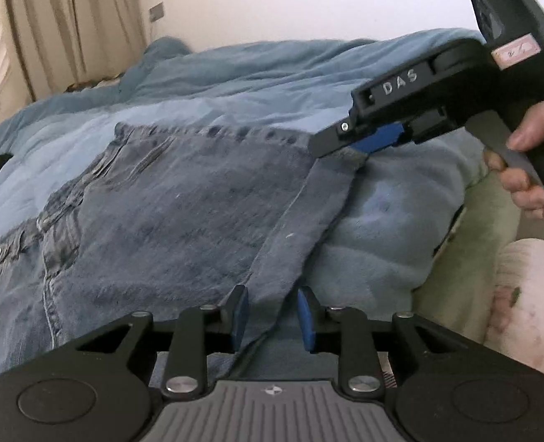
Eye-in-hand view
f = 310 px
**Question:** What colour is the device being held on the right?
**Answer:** Black

**Question:** For the log: distance between the blue blanket seen at [391, 206] and point [383, 147]? I need it in millimeters. No need to be exact. Leave out the unit.
**Answer:** 48

**Question:** Need depth of point [435, 2] from the camera. I need it in millimeters. No need to be exact. Leave out the unit.
**Answer:** 600

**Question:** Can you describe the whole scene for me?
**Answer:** Folded and rumpled bluish-grey fabric fills most of the view, with a pale greenish surface showing on the right. A person's hand reaches in from the right holding a black device whose tip is at the edge of the fabric. Black gripper parts run along the bottom, with two fingers pointing up towards the cloth.

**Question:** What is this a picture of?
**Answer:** Black gripper fingers are in front of a heap of bluish-grey fabric, while a hand holds a black tool-like device on the right.

**Question:** Looking at this photo, what's the depth of the blue blanket seen at [391, 206]? I need it in millimeters. No need to be exact. Leave out the unit.
**Answer:** 208

